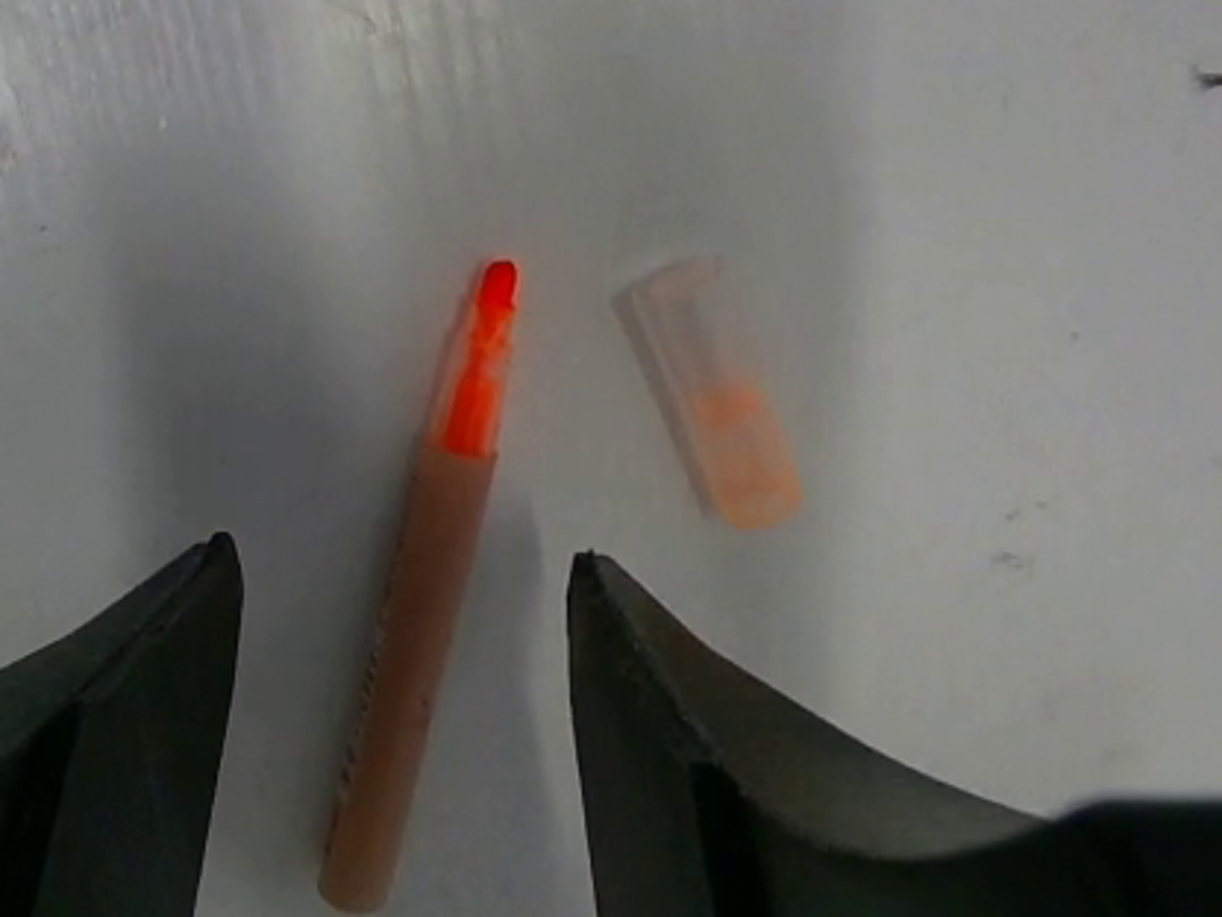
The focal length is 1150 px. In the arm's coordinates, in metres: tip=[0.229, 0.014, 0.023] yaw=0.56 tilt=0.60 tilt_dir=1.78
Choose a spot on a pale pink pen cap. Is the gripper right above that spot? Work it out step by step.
Pale pink pen cap: pixel (691, 348)
Spot straight below the gripper: (381, 525)
Error right in the picture ≈ 0.045 m
Error up in the picture ≈ 0.024 m
Picture right, in the arm's axes = (cos(yaw), sin(yaw)) = (cos(0.56), sin(0.56)) = (0.847, 0.531)
Picture up, in the arm's axes = (-sin(yaw), cos(yaw)) = (-0.531, 0.847)
Move = error right * picture right + error up * picture up = 0.045 * (0.847, 0.531) + 0.024 * (-0.531, 0.847) = (0.025, 0.044) m
New position = tip + move = (0.229, 0.014) + (0.025, 0.044) = (0.254, 0.058) m
Distance to move = sqrt(0.025^2 + 0.044^2) = 0.051 m
Lined up (within 0.02 m)? 0.051 >= 0.02, so no
